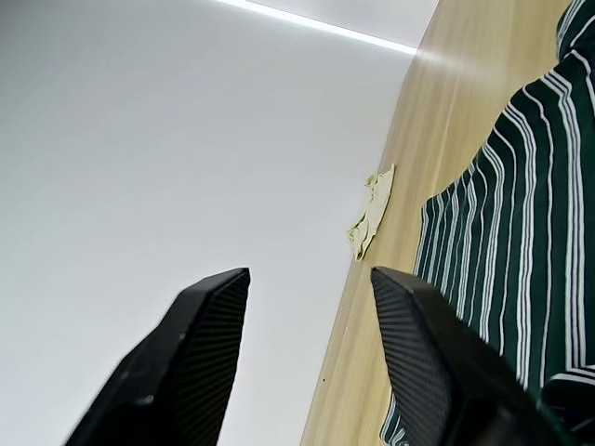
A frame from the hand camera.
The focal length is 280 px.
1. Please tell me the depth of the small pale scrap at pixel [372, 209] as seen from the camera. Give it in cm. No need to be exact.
It's 67 centimeters away.
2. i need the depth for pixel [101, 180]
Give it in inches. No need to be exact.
Estimated at 28 inches.
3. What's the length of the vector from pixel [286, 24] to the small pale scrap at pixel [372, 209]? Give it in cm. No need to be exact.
About 65 centimeters, straight-line.
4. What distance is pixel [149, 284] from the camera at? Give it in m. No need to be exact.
0.65 meters, roughly.
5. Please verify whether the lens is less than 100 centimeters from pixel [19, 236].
yes
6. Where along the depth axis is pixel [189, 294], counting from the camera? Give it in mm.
Estimated at 74 millimeters.
